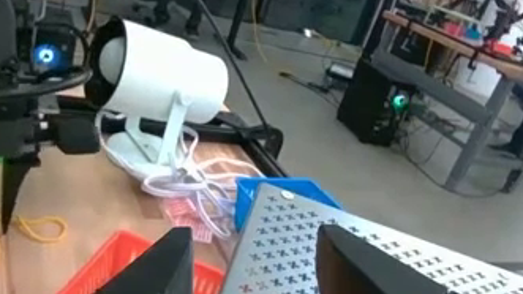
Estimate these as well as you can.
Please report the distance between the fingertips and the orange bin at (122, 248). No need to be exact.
The orange bin at (122, 248) lies roughly 34 centimetres from the fingertips.

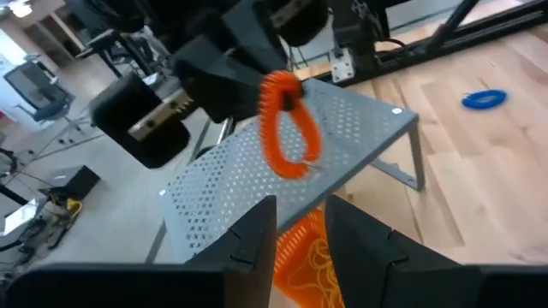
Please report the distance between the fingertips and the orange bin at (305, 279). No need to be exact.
The orange bin at (305, 279) lies roughly 30 centimetres from the fingertips.

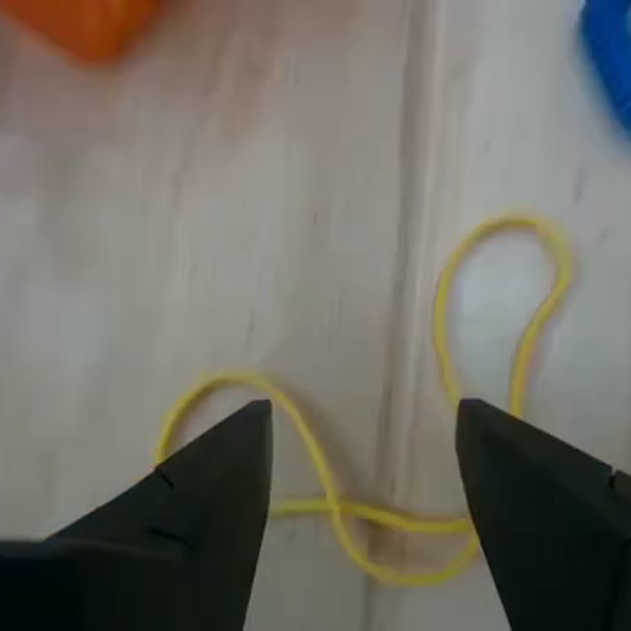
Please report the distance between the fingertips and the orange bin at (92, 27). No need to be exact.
The orange bin at (92, 27) lies roughly 11 centimetres from the fingertips.

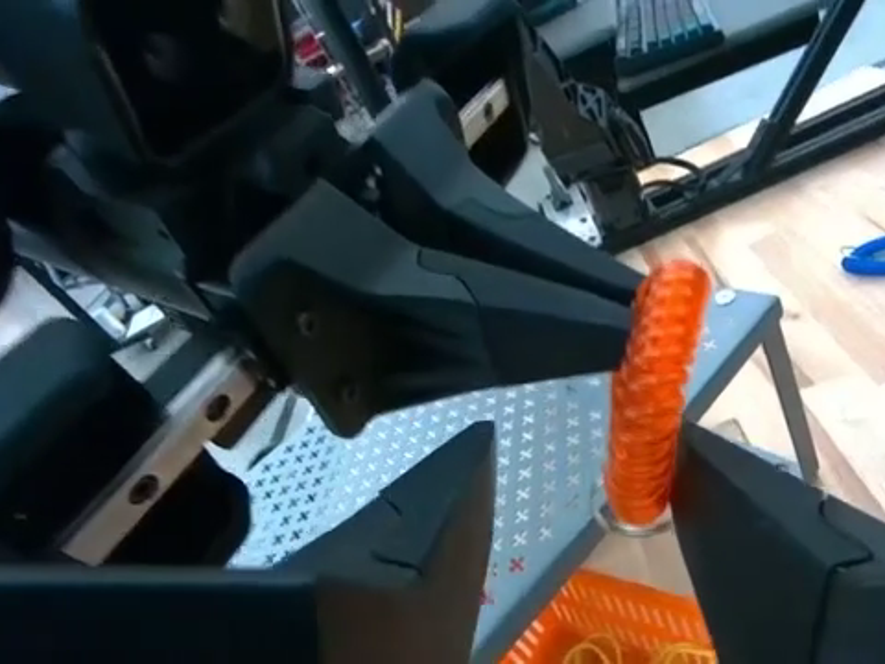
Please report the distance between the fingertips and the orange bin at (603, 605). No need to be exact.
The orange bin at (603, 605) lies roughly 22 centimetres from the fingertips.

